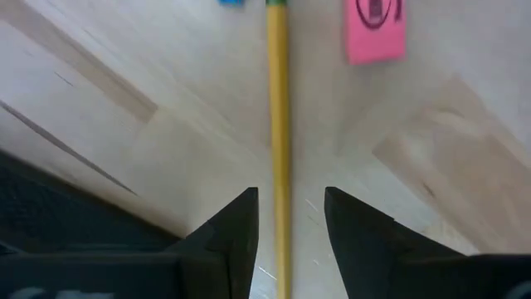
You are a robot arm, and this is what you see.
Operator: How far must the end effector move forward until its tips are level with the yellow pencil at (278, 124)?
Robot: Approximately 0.8 centimetres
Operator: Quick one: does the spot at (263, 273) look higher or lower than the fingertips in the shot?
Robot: Lower
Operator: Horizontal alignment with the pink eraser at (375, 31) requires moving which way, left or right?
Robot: Right
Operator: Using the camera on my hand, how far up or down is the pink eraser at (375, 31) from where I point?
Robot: Up by 6.3 centimetres
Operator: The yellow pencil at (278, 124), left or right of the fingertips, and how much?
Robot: Left by 0.6 centimetres
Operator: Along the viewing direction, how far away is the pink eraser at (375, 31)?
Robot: Approximately 9.2 centimetres
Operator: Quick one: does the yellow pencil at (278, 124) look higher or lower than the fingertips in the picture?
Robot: Higher
